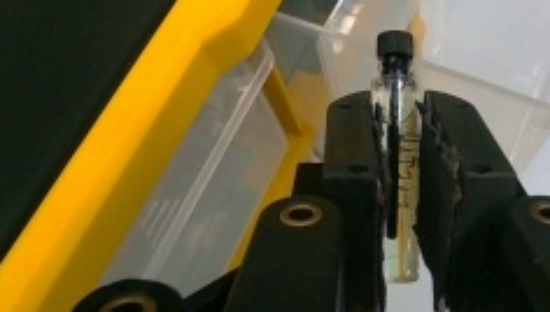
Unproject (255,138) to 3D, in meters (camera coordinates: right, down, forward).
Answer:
(-0.006, -0.006, 0.186)

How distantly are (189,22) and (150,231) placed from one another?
0.167 ft

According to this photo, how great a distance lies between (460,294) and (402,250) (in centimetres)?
1.5

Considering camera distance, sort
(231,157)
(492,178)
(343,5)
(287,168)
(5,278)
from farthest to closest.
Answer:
1. (287,168)
2. (231,157)
3. (343,5)
4. (5,278)
5. (492,178)

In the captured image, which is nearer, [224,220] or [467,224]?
[467,224]

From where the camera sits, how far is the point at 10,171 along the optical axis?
0.118 metres

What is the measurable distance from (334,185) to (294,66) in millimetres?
94

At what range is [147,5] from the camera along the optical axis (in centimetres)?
12.8

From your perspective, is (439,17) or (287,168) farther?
(439,17)

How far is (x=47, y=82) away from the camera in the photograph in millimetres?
126

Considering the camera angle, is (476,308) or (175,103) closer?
(476,308)

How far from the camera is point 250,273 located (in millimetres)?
64

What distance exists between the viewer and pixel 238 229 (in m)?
0.200

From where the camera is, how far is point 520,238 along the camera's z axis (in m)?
0.066

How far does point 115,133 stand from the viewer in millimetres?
115

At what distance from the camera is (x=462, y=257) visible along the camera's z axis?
0.255ft

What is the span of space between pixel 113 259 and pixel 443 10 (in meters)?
0.435

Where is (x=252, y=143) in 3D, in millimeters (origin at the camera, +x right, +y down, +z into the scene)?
(-7, -5, 186)

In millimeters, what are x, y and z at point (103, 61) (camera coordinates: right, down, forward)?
(-40, -22, 124)

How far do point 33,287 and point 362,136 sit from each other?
0.070 meters

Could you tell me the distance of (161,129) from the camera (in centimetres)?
12.0

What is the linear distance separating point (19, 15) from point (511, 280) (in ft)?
0.427

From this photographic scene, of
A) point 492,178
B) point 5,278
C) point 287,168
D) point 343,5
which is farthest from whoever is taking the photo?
point 287,168
